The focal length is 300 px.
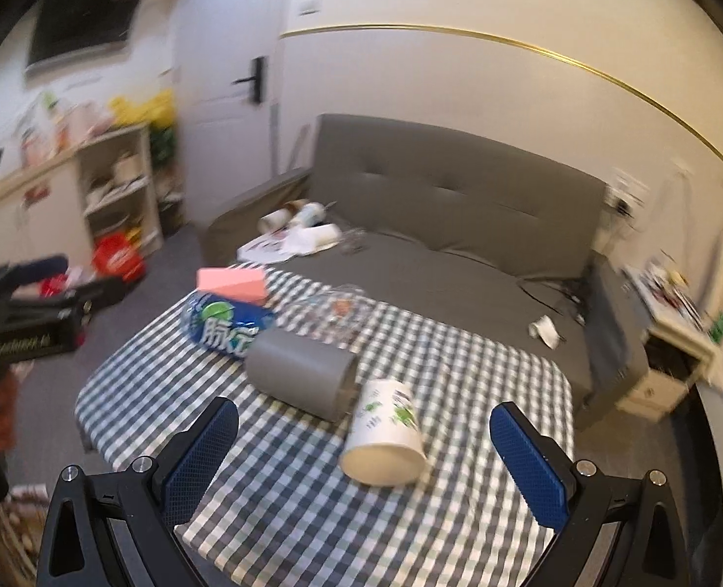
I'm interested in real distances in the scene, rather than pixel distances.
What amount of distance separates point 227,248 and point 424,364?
82.2cm

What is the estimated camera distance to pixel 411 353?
373mm

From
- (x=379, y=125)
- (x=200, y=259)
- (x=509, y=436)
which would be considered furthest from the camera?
(x=200, y=259)

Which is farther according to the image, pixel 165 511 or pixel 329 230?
pixel 329 230

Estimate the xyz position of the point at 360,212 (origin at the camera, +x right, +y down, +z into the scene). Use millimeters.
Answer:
(-6, -318, 1161)

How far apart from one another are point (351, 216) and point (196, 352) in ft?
3.071

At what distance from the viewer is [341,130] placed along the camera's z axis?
1082 millimetres

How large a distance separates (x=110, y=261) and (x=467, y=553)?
5.509 ft

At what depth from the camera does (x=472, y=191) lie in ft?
3.183

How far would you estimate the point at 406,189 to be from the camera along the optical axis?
41.80 inches

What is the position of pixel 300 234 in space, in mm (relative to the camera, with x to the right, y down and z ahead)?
(-205, -201, 996)

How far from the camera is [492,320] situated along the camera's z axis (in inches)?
30.26

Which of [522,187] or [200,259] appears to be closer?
[522,187]

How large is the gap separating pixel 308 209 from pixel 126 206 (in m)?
1.363

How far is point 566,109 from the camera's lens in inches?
29.50

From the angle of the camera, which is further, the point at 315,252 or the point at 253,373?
the point at 315,252

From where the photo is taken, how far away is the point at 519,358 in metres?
0.375

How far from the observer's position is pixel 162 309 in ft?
3.775

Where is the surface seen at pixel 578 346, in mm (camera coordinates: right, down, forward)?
(629, 144, 702)

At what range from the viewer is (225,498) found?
20.2 centimetres

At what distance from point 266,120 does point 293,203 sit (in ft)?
1.836

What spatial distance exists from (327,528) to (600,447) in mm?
1062

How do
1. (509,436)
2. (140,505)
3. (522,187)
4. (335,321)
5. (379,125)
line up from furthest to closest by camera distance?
(379,125)
(522,187)
(335,321)
(509,436)
(140,505)
